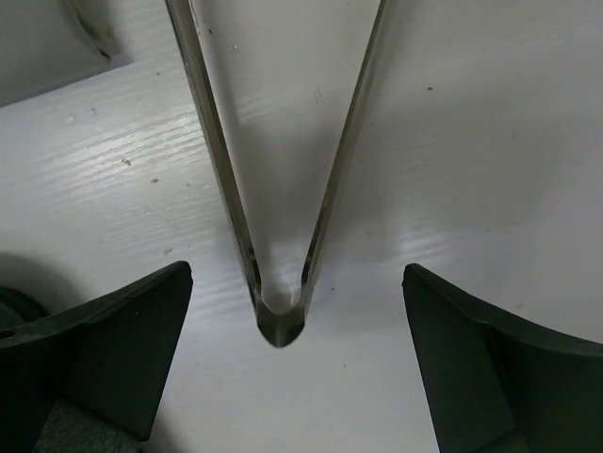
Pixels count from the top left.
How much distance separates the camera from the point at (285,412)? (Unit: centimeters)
About 20.6cm
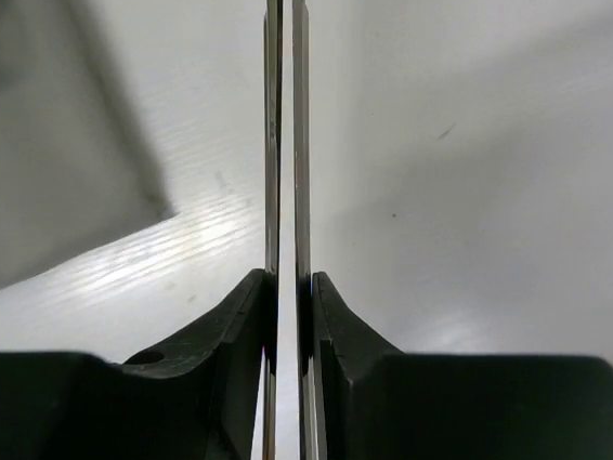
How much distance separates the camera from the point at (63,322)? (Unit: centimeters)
About 24.7cm
